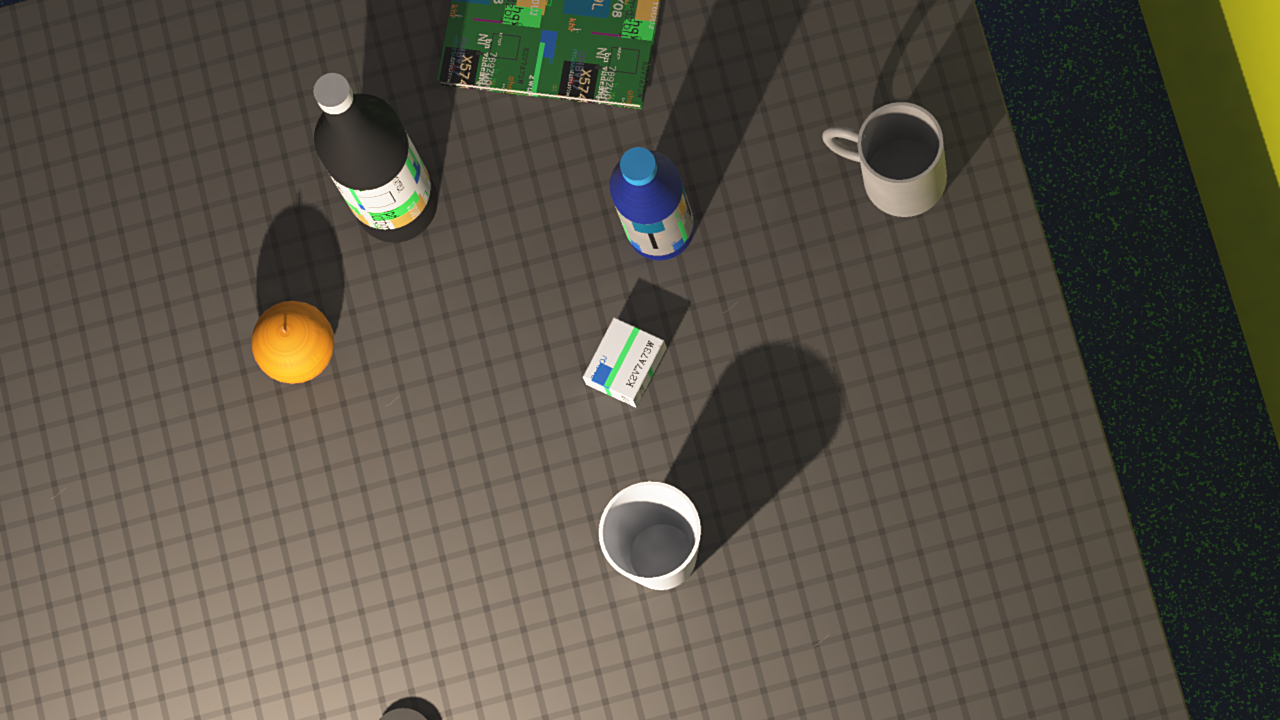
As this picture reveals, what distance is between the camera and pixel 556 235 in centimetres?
328.5

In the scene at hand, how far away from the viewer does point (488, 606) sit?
3.201 metres

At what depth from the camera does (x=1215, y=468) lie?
386.2 cm

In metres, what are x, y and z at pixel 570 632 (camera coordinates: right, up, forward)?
(-0.060, -0.237, 3.186)

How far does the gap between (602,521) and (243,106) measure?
21.72 inches

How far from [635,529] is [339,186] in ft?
1.289

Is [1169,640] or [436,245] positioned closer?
[436,245]

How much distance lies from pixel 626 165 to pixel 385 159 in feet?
0.674

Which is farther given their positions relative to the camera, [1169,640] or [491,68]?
[1169,640]

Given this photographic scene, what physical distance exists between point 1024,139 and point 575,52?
0.819 metres

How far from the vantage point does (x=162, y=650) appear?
10.577 ft

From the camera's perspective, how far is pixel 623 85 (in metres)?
3.305

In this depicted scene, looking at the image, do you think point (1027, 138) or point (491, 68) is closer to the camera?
point (491, 68)

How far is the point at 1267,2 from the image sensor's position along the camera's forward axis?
10.197 feet

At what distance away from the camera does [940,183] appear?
322.1 cm

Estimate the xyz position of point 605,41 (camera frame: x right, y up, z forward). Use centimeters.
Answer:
(-3.1, 28.8, 331.8)

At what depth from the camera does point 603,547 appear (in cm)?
310.4
